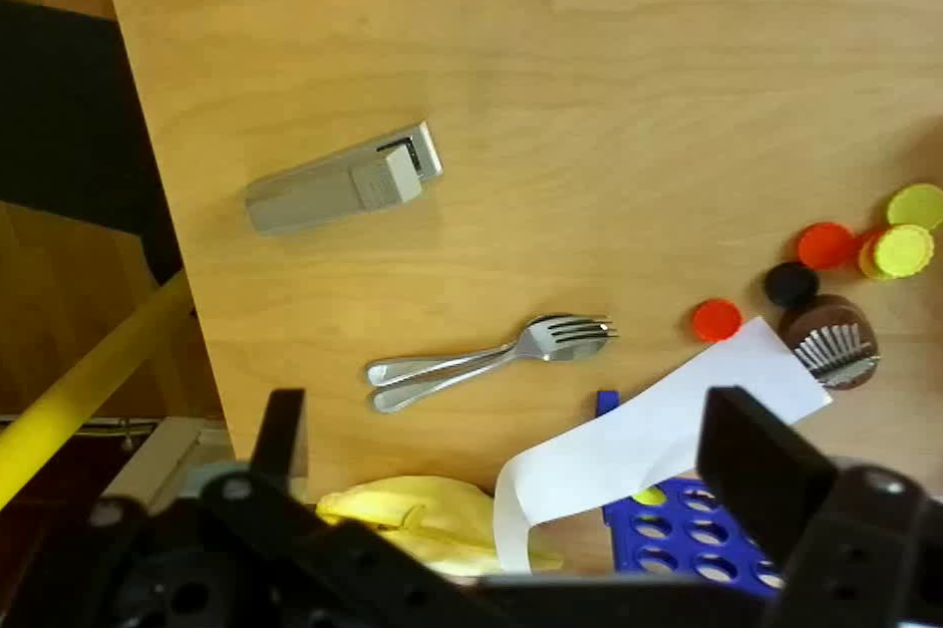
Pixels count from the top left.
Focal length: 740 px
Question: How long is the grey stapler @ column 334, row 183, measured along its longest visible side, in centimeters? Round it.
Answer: That's around 14 cm.

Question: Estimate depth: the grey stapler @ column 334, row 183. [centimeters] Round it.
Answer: 49 cm from the camera.

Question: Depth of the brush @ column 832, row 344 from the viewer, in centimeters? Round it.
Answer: Estimated at 48 cm.

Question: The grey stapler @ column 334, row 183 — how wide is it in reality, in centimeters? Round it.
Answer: About 5 cm, judging by the image.

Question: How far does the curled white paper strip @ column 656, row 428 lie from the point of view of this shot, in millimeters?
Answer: That's 526 mm.

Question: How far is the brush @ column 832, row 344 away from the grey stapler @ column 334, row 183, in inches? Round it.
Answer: roughly 13 in

